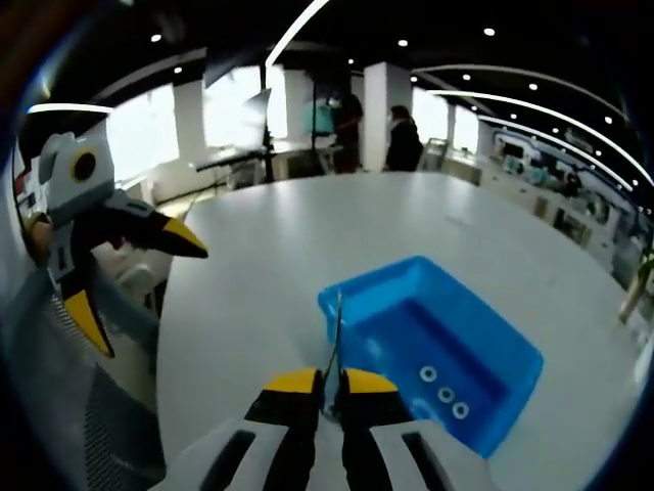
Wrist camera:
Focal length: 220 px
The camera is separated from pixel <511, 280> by 10 inches.
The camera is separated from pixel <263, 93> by 23 inches.
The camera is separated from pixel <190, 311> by 9 inches.
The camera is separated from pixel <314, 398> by 3 inches.
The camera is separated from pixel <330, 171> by 93 inches.
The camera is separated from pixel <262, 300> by 10 inches.
